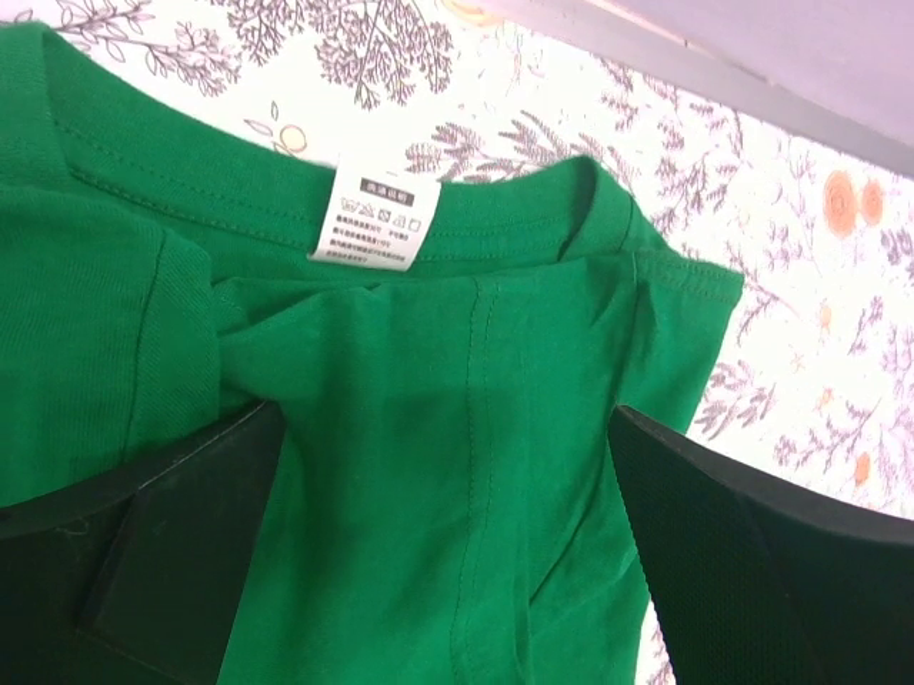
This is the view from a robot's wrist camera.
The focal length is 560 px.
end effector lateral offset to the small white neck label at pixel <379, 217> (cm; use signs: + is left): +2
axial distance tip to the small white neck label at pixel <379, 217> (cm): 5
